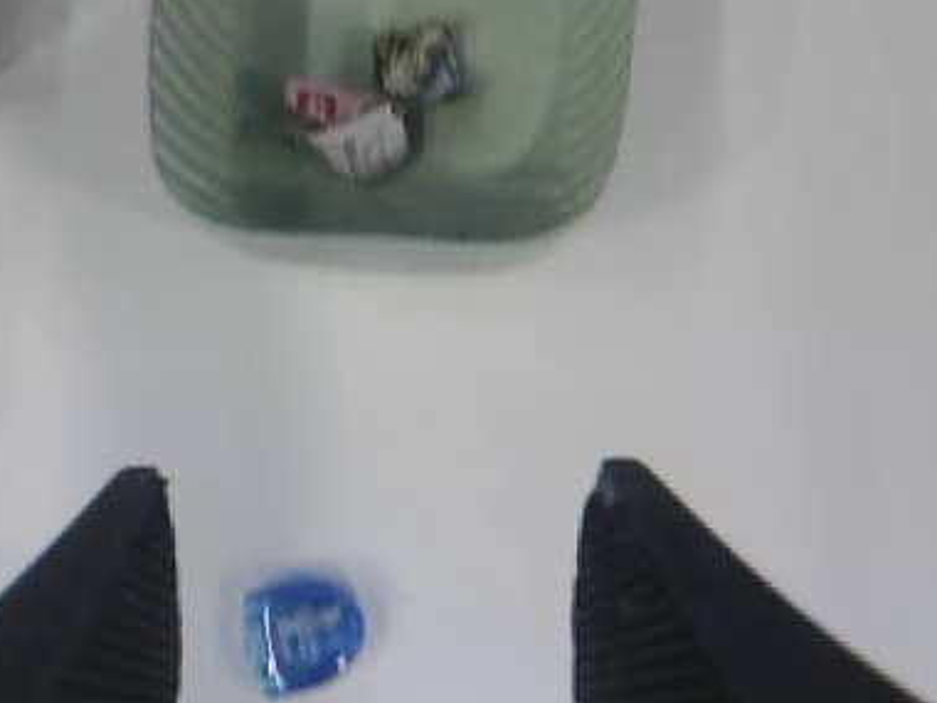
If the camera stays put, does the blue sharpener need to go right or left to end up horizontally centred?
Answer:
right
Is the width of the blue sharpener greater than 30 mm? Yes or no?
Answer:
Yes
